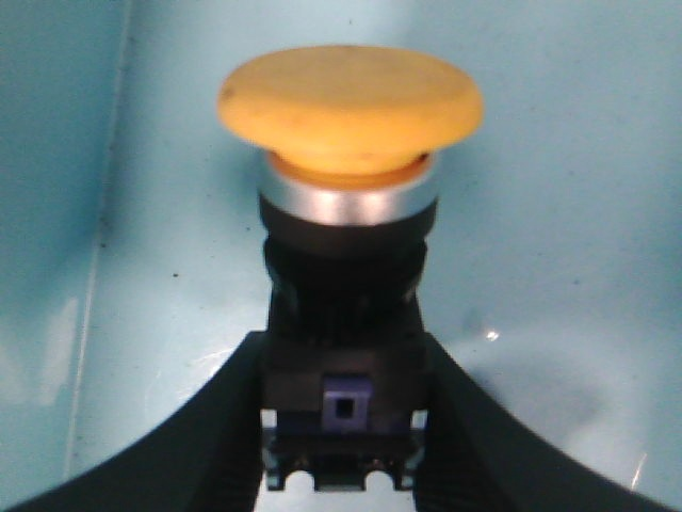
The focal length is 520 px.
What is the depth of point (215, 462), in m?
0.066
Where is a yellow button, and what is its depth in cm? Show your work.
Pixel: (351, 160)
Edge pixels: (218, 113), (482, 113)
Size in pixels = 482 - 218 = 264 px
Physical size ~ 4.3 cm
Depth = focal length * physical size / size in pixels = 520 * 4.3 / 264 = 8.5 cm
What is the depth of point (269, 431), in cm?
9.7
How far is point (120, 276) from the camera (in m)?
0.167
